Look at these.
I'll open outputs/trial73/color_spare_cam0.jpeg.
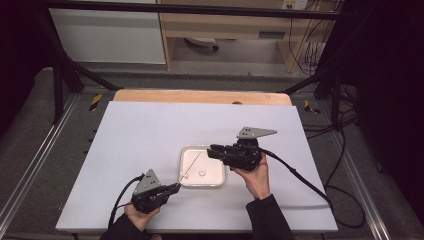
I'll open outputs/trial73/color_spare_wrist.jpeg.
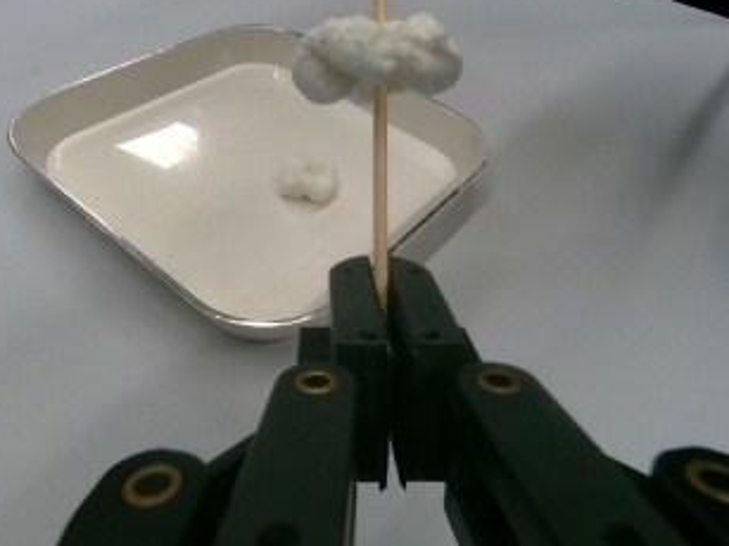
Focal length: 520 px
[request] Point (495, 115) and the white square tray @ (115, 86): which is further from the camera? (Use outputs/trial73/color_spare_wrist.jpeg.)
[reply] Point (495, 115) is more distant.
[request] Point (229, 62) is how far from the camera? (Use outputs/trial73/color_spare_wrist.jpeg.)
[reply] Around 10.1 in.
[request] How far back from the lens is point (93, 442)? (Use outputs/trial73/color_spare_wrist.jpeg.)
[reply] I'd say 5.1 in.
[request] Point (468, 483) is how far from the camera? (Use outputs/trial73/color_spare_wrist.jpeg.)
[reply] Roughly 2.8 in from the viewpoint.
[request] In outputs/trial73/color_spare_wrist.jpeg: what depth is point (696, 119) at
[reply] The depth is 12.1 in.
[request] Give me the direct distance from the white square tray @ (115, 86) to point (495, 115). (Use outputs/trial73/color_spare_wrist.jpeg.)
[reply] Best guess: 7.4 in.
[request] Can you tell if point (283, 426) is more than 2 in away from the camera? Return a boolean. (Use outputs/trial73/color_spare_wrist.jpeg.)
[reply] True
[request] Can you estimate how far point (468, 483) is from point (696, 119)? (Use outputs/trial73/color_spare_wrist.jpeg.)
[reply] Close to 12.5 in.
